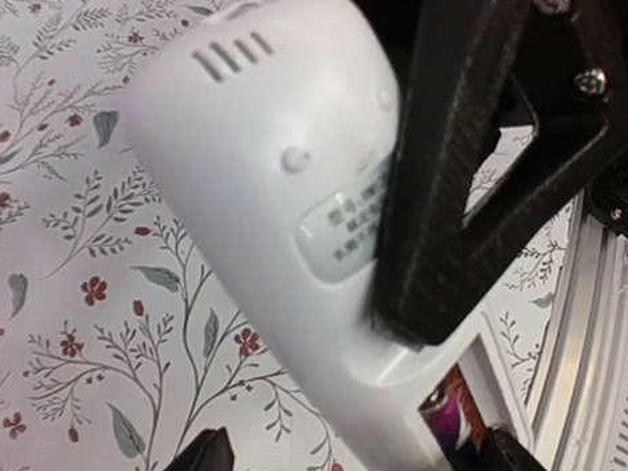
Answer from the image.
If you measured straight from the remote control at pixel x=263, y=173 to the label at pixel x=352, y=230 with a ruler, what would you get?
1.5 centimetres
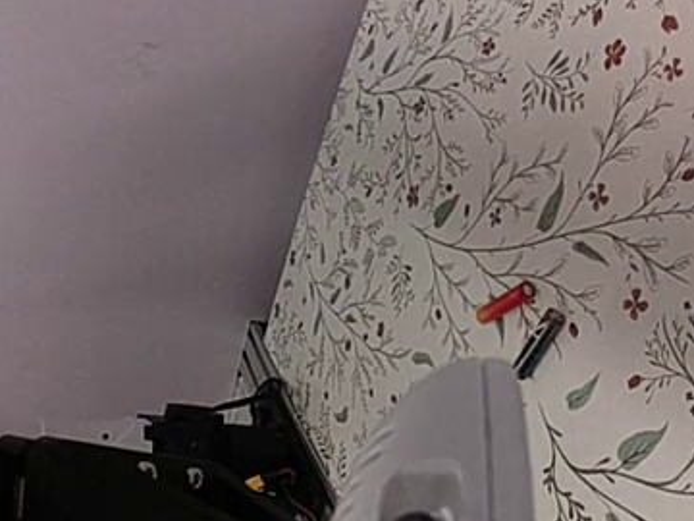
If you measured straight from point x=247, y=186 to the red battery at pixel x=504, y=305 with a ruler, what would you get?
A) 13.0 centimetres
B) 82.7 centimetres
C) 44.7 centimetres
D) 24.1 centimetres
C) 44.7 centimetres
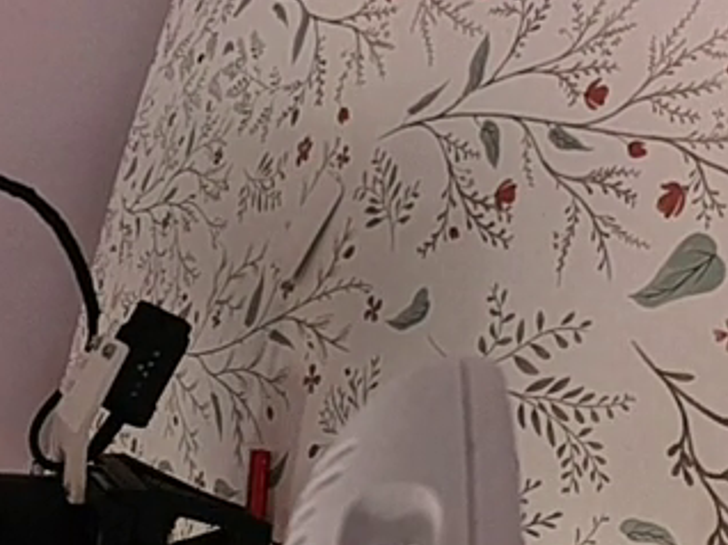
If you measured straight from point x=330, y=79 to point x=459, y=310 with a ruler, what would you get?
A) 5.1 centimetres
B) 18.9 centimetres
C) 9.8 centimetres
B) 18.9 centimetres
